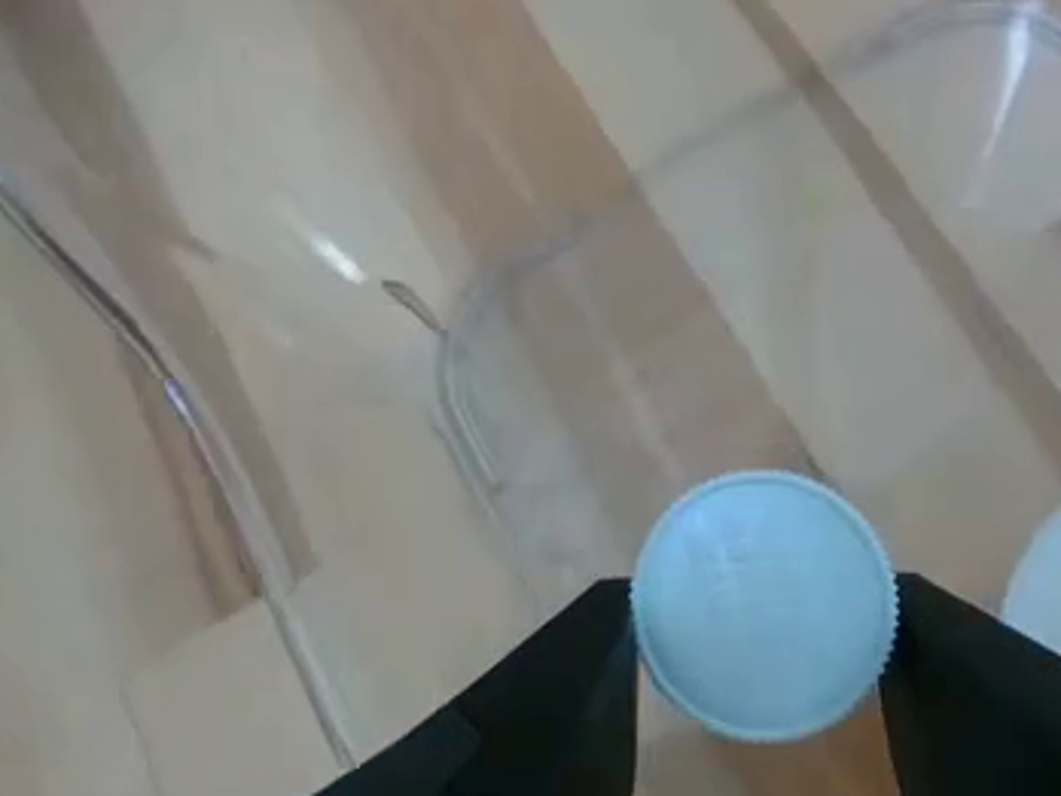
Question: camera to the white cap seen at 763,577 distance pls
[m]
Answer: 0.092 meters

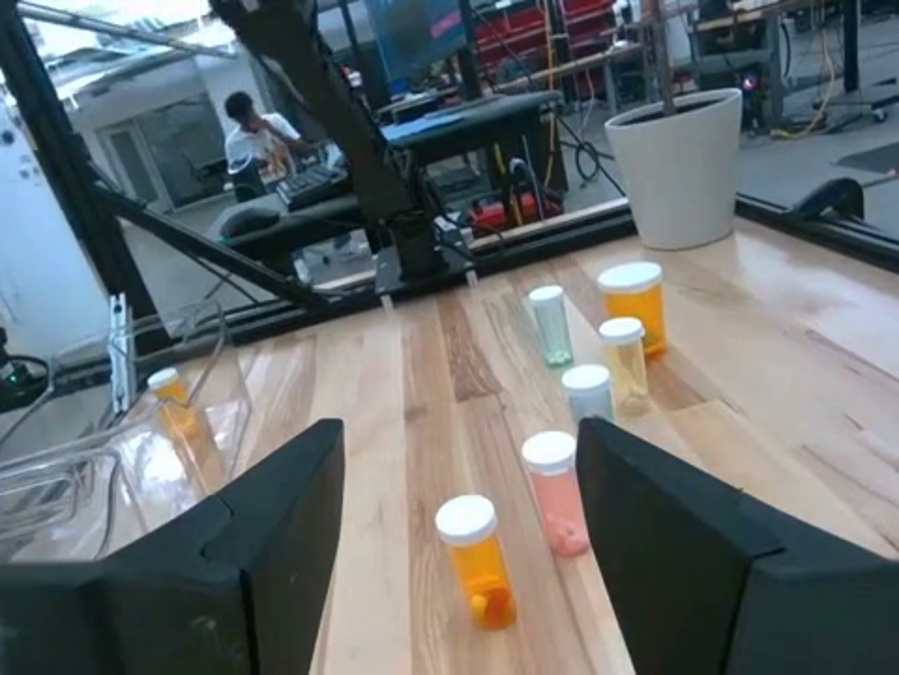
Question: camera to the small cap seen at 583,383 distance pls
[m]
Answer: 0.381 meters

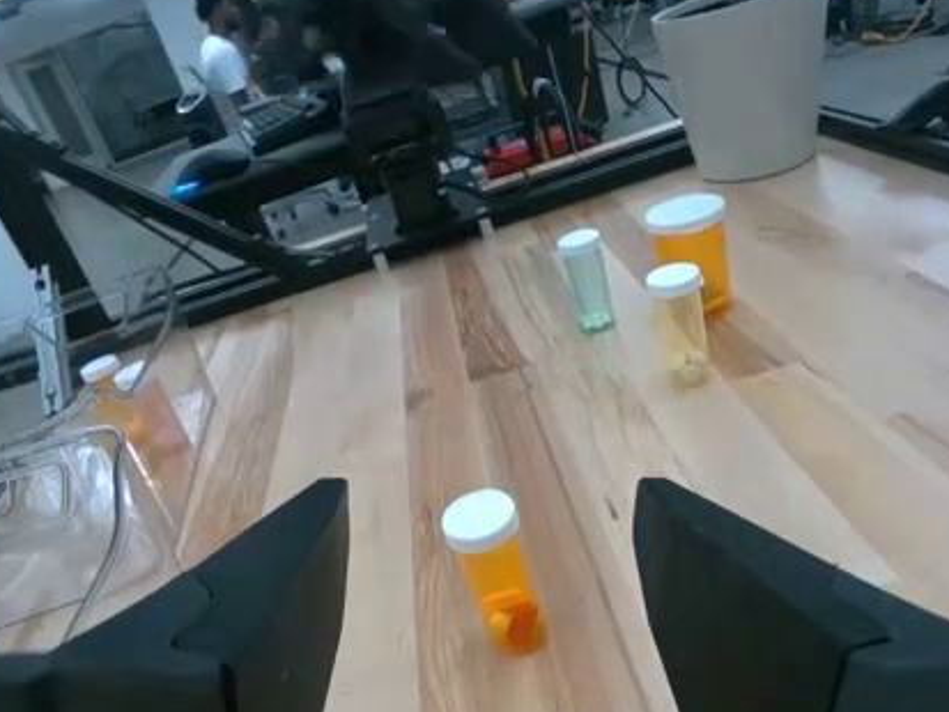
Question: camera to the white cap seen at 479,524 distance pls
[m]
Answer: 0.278 meters

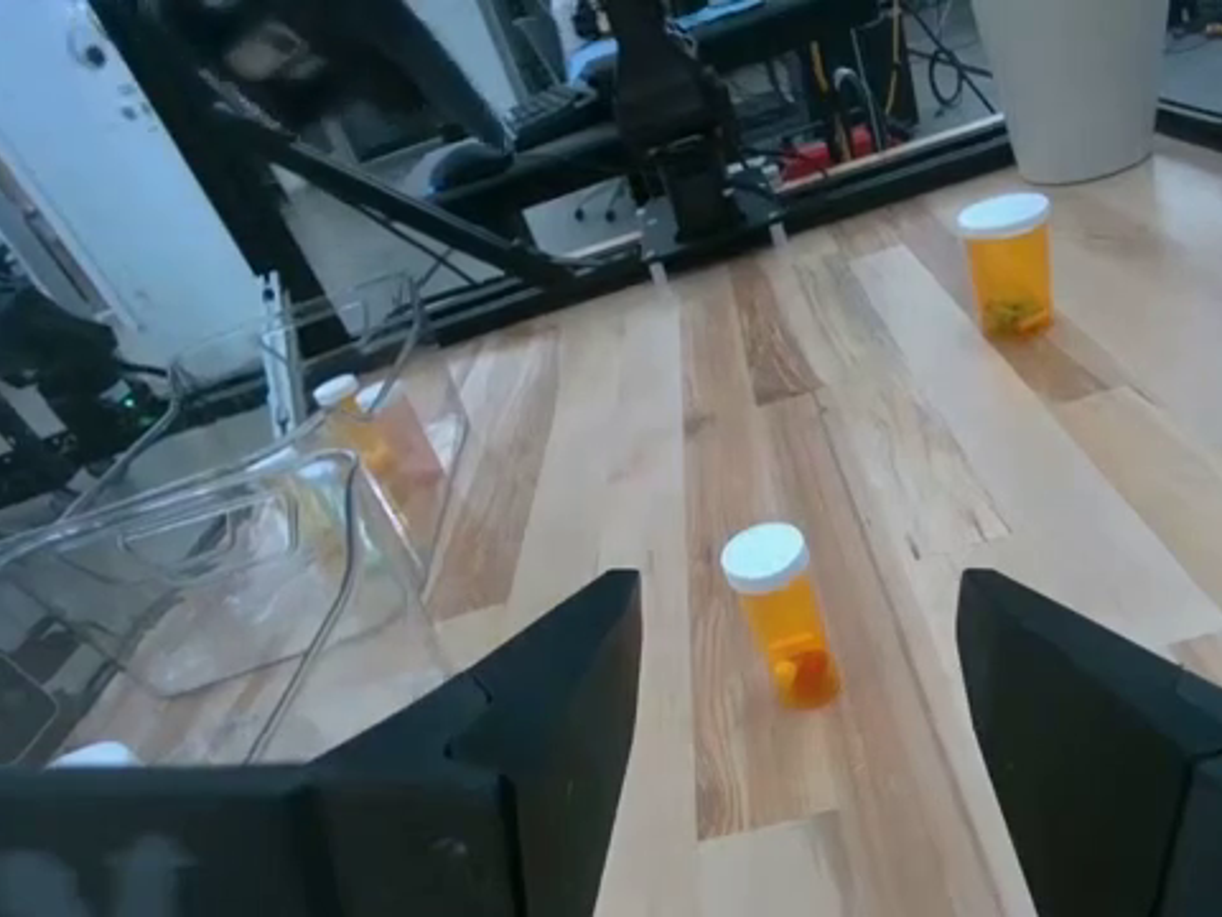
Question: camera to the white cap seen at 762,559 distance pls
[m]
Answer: 0.272 meters

